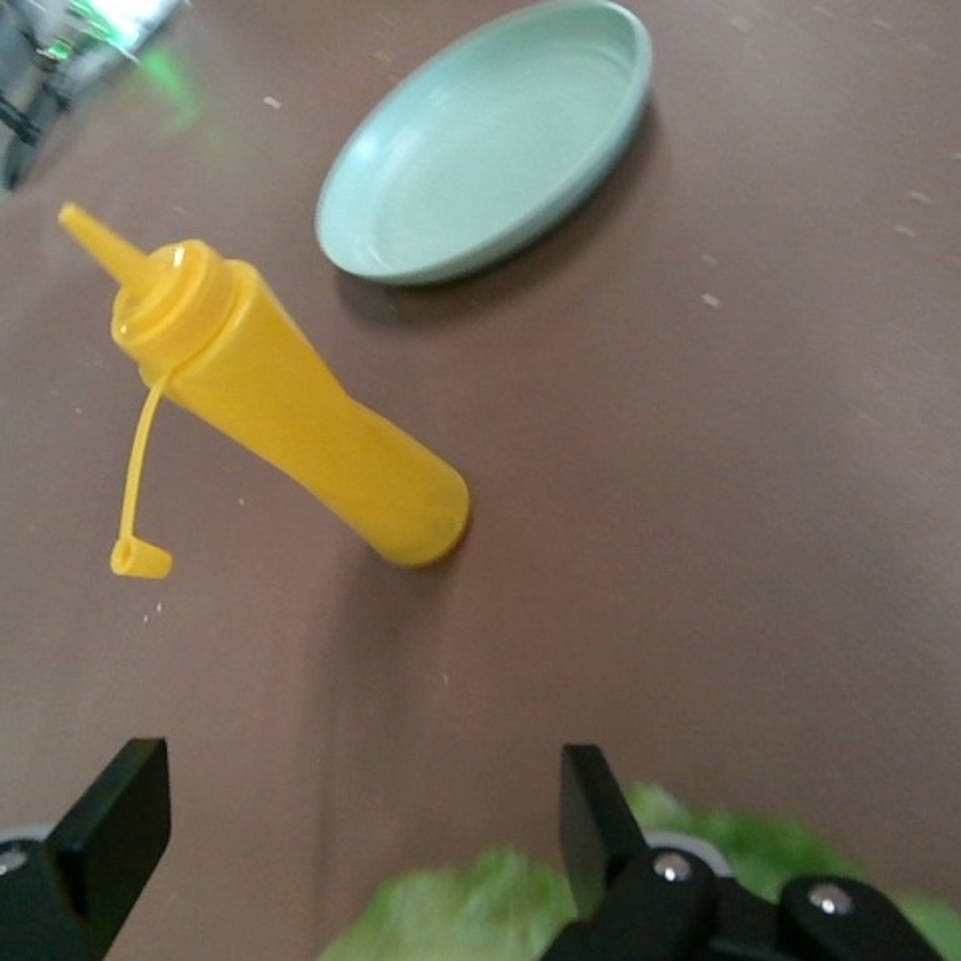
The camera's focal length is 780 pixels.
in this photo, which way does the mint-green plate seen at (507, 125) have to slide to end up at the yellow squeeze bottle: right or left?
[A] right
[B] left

B

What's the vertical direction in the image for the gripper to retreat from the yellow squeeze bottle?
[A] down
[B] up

A

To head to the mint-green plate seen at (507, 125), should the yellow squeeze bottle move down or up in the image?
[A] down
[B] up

B

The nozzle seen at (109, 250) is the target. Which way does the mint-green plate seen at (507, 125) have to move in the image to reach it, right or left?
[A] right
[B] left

B

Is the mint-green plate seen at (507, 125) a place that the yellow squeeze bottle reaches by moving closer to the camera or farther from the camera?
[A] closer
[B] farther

B

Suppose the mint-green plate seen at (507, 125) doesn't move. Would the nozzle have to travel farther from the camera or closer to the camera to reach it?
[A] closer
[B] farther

B

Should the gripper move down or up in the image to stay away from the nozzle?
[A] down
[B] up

A

